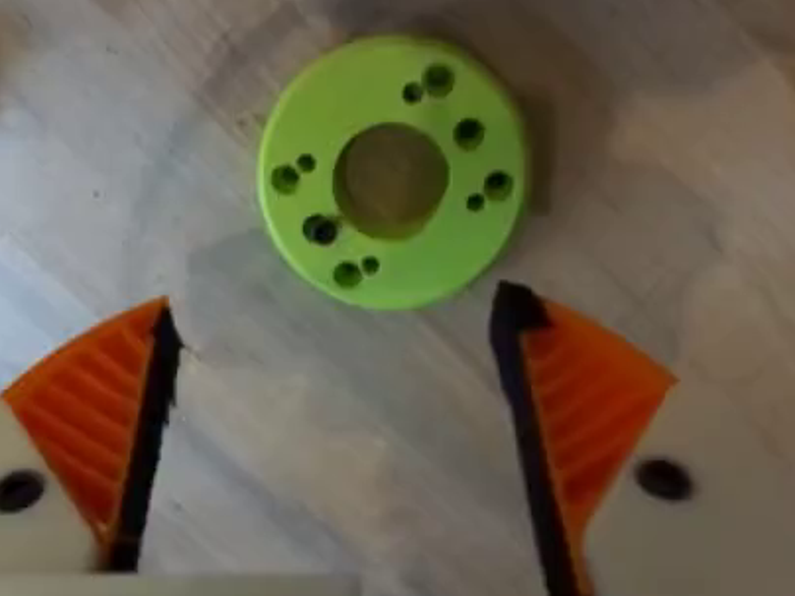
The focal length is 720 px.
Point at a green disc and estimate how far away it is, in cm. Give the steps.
Location: (400, 83)
Edge pixels: (258, 173), (528, 173)
Size in pixels = 528 - 258 = 270 px
Actual size ≈ 9.0 cm
Depth = focal length · actual size / size in pixels = 720 · 9.0 / 270 = 24.0 cm
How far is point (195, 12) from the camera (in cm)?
24.9
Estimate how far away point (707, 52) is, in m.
0.24
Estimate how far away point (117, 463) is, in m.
0.13
